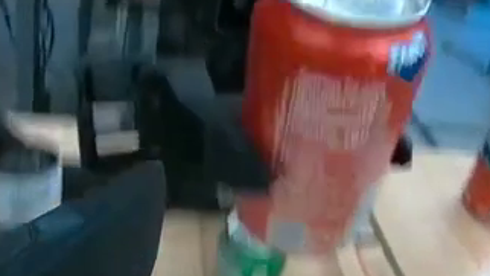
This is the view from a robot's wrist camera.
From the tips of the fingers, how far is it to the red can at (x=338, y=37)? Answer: ~59 millimetres
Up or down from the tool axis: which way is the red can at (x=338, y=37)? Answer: up
